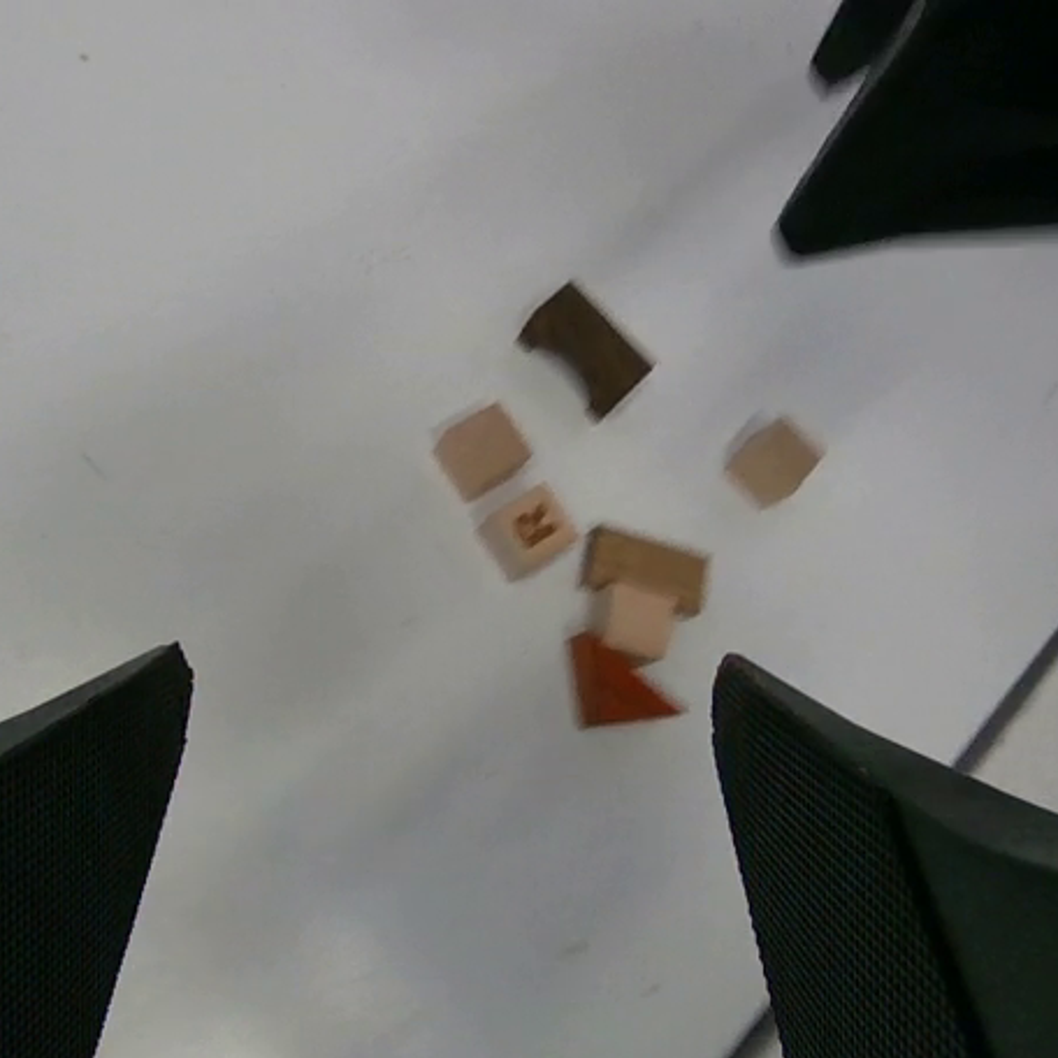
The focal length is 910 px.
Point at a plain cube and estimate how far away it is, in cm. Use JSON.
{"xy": [481, 451], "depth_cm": 41.2}
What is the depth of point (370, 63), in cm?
47.8
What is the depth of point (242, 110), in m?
0.45
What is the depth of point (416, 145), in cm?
47.3
